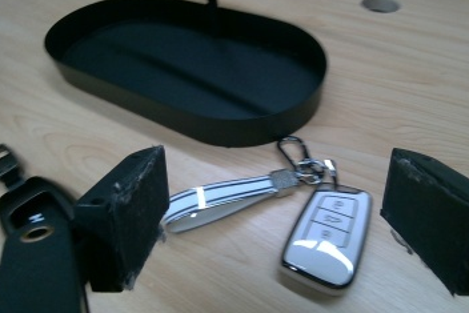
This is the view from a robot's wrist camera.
When the silver-white key fob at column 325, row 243 is pulled away from the grey metal key clip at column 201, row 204, which side of the silver-white key fob goes last, left or right?
left
When swapping the silver-white key fob and the grey metal key clip, which object travels toward the right of the frame: the grey metal key clip or the silver-white key fob?
the grey metal key clip
